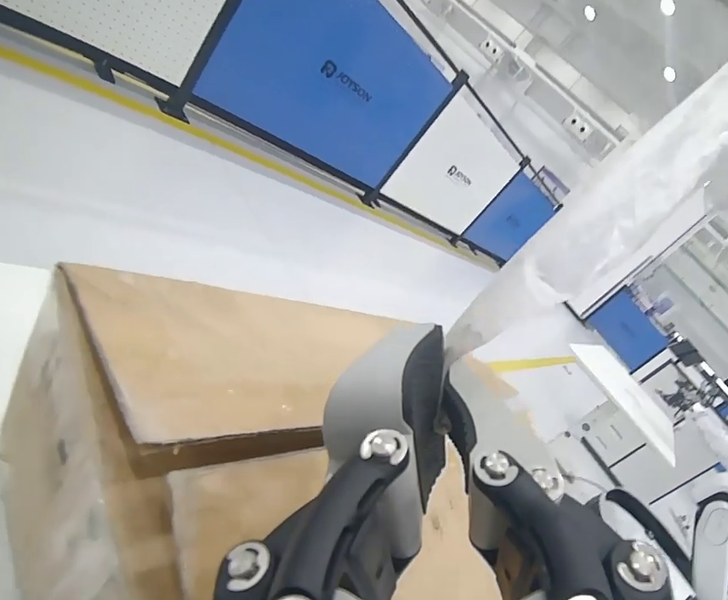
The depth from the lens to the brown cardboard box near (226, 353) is 19.9cm.
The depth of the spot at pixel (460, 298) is 336.7cm.
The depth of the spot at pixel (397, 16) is 248.8cm.
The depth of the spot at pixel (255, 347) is 21.6cm.
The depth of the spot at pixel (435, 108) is 306.1cm.
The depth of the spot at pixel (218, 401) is 16.3cm.
